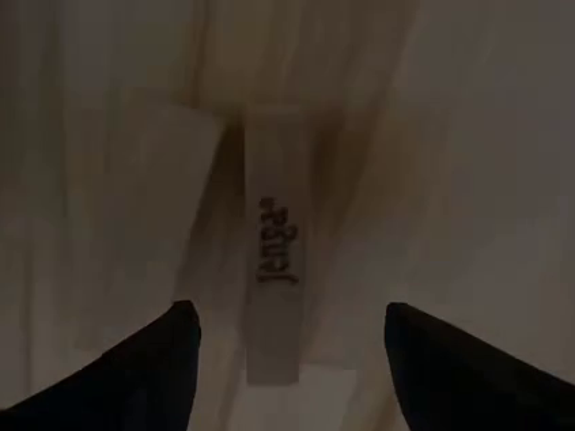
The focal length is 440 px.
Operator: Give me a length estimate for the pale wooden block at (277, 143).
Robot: 0.077 metres
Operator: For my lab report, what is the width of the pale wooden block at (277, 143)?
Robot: 0.014 metres
